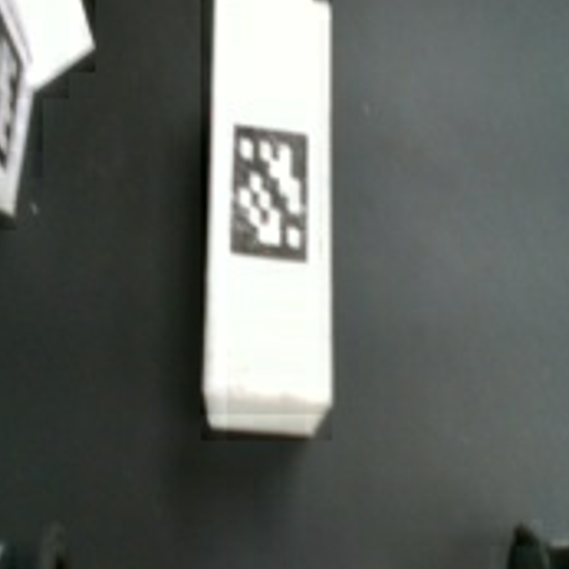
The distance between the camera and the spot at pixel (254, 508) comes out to 147 millimeters.
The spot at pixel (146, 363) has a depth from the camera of 151 millimeters.
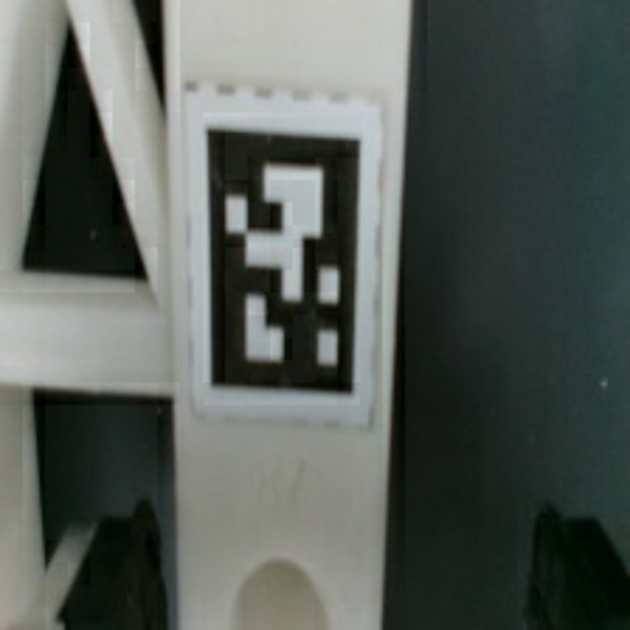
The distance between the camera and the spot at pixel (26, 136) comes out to 78 millimeters.
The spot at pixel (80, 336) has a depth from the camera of 71 millimeters.
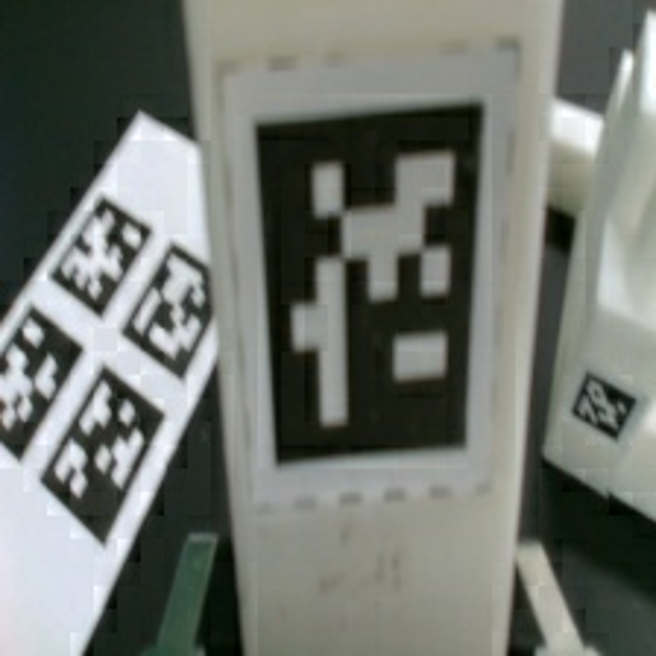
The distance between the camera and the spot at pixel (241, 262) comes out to 53 millimeters.
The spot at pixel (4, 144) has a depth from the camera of 343 millimeters.
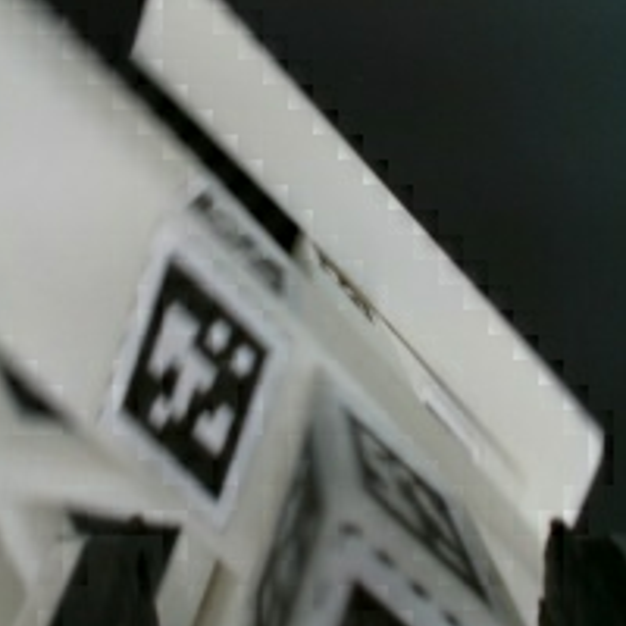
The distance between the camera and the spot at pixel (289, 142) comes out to 156 millimeters.
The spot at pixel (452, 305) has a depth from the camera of 165 millimeters.
